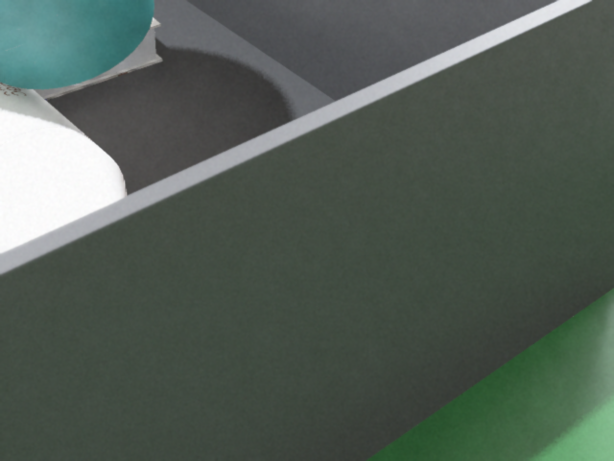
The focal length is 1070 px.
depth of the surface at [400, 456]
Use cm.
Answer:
about 29.2 cm
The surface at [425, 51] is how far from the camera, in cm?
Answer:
about 36.5 cm
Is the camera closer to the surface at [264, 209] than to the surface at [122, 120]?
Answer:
yes
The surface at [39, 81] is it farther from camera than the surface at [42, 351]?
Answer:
yes
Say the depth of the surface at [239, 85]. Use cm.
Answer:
about 42.2 cm
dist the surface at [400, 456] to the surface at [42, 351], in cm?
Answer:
about 13.7 cm
